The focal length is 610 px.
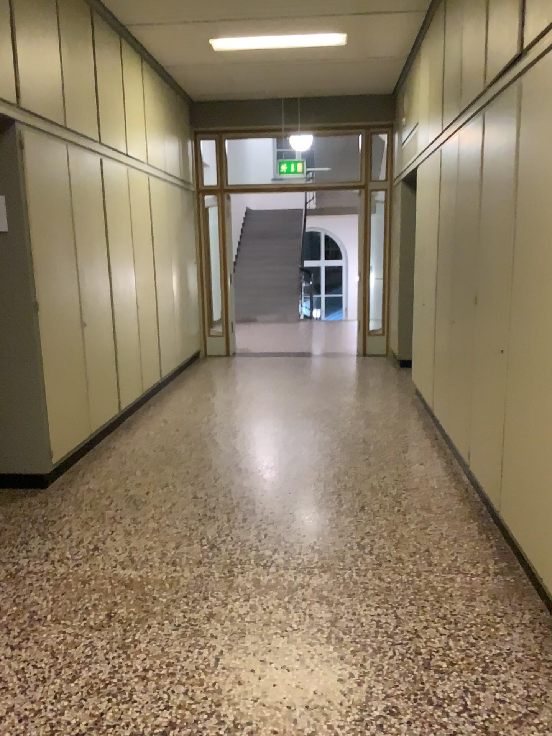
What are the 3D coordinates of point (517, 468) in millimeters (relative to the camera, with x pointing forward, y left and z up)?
(2699, -1068, -479)

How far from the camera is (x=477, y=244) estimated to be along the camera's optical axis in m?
3.35

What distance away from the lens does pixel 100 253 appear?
4.72 meters

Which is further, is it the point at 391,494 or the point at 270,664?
the point at 391,494

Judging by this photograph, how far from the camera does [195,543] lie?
3088 millimetres

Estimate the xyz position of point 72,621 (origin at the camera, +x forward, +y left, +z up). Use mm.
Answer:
(2457, 813, -1046)

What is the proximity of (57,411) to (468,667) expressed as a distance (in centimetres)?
290

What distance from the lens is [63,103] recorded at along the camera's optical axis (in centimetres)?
408

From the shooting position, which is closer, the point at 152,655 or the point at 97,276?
the point at 152,655

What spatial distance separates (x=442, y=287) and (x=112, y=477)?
261 cm

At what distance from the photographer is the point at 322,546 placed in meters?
3.04

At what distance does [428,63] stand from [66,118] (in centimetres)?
282

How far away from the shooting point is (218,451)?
176 inches

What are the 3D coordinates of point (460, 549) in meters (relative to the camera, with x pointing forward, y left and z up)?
(2.97, -0.90, -0.92)

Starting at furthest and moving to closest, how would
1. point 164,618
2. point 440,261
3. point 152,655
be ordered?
1. point 440,261
2. point 164,618
3. point 152,655

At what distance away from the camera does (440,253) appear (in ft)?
14.7

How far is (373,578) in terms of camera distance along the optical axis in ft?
9.00

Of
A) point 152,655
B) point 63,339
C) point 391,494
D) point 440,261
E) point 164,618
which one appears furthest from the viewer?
point 440,261

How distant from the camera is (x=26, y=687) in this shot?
6.90 feet

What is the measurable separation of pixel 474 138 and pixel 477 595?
2.36 meters

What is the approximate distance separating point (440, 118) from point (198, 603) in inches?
143

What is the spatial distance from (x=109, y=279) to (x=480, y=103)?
9.85ft

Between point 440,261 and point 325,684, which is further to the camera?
point 440,261
